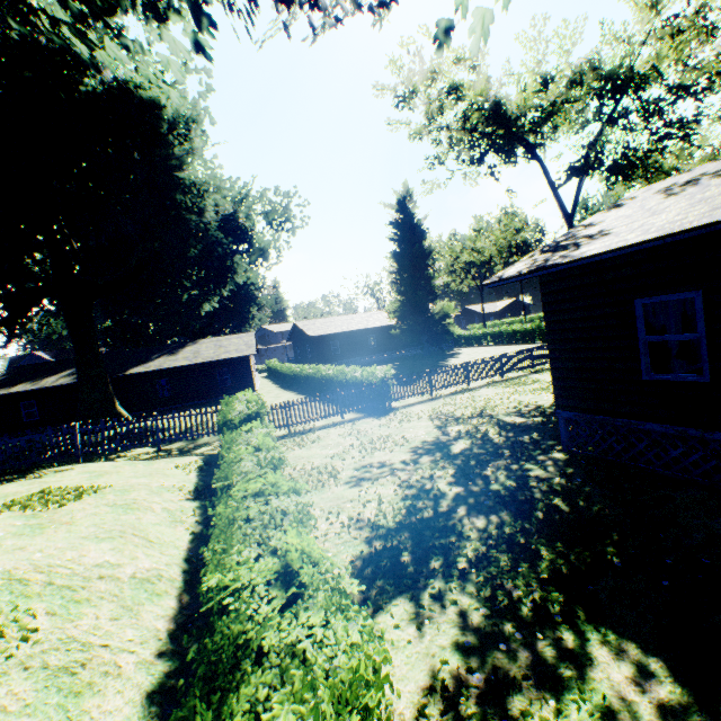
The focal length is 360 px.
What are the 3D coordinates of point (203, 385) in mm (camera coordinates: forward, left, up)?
(32375, 14113, -2276)

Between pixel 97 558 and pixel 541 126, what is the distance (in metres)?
28.2

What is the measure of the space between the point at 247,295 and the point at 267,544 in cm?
5174

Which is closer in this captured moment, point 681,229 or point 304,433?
point 681,229

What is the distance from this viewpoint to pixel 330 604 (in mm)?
2602

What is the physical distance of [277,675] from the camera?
199 centimetres

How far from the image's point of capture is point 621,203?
33.9 ft

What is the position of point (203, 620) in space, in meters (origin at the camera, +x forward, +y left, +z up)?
(5.16, 2.25, -3.72)

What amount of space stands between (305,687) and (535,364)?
22966 millimetres

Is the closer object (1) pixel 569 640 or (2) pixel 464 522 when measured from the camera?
(1) pixel 569 640

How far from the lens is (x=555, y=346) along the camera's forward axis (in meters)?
8.80

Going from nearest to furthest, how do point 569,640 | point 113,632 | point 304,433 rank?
point 569,640 → point 113,632 → point 304,433

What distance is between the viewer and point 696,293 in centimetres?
620

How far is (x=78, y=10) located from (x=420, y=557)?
29.6ft

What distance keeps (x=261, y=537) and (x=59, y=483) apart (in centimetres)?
811

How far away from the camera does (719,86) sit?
1587 centimetres

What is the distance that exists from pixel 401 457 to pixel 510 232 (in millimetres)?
64547

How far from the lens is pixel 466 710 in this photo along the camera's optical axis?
11.3ft

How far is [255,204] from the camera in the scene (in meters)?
28.8

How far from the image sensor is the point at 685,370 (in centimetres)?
1126

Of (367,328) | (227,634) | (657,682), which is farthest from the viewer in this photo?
(367,328)

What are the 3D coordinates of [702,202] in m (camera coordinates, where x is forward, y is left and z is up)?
(6.08, -5.77, 2.67)

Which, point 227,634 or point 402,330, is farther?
point 402,330
